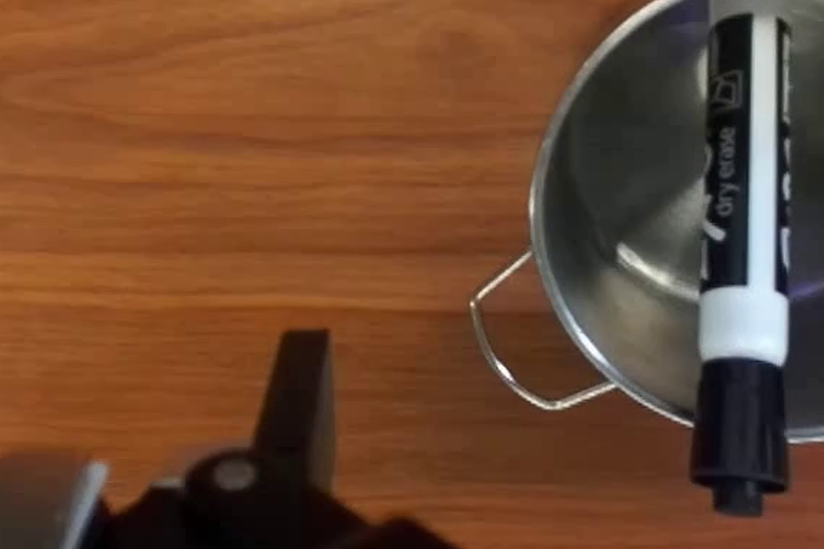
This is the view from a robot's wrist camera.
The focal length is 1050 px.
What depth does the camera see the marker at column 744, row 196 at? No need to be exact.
22 cm.
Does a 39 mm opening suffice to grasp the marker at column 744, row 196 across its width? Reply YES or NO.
YES.
